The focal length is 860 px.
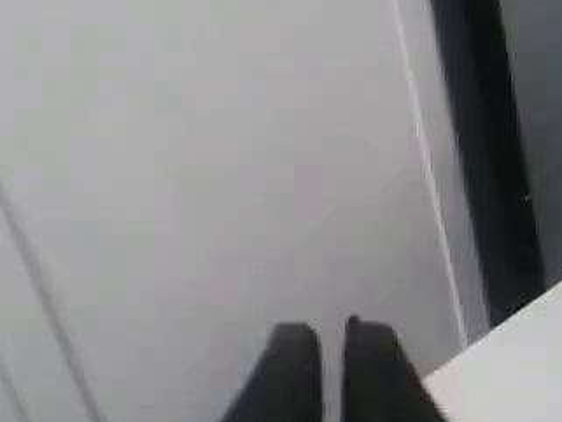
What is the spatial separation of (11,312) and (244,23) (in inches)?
15.99

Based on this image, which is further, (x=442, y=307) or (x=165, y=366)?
(x=442, y=307)

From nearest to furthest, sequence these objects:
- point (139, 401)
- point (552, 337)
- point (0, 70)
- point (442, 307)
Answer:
point (552, 337), point (0, 70), point (139, 401), point (442, 307)

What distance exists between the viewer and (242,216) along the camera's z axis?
1054mm

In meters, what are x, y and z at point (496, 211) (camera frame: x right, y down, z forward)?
(0.310, 0.000, 1.229)

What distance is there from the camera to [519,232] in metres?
1.26

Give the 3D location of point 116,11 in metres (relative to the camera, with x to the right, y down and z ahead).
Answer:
(-0.174, -0.212, 0.911)

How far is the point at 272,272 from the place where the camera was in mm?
1099

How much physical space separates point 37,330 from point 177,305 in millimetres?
163

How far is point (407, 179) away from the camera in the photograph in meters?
1.17

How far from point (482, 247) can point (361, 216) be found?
20.7cm

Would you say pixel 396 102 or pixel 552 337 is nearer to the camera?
pixel 552 337

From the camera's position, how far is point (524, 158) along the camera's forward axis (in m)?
1.23

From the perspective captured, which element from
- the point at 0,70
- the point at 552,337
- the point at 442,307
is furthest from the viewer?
the point at 442,307

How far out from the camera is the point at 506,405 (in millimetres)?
620

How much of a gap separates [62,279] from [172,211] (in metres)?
0.14

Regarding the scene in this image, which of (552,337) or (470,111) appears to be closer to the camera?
(552,337)

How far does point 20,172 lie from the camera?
0.90 metres

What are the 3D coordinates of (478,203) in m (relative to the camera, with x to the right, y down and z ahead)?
(0.280, -0.010, 1.209)

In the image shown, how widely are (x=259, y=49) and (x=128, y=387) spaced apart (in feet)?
1.39

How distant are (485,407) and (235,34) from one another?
537mm

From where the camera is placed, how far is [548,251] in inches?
51.37

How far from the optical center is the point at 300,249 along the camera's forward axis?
111.2cm
